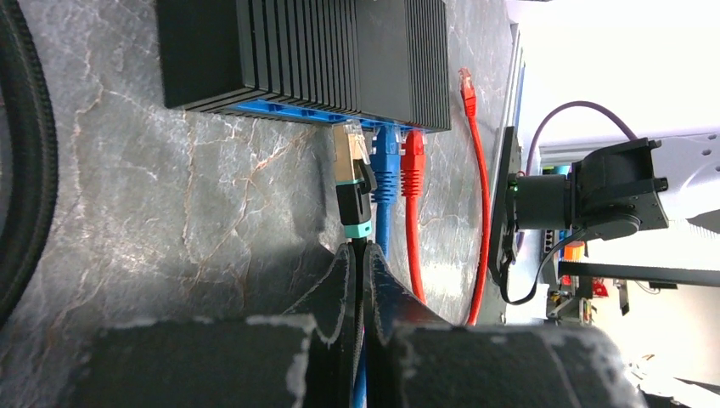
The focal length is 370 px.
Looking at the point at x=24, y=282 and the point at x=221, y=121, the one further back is the point at x=221, y=121.
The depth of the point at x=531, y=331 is 1.3 inches.
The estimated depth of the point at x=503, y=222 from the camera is 15.6 inches.
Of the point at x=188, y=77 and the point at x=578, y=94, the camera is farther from the point at x=578, y=94.
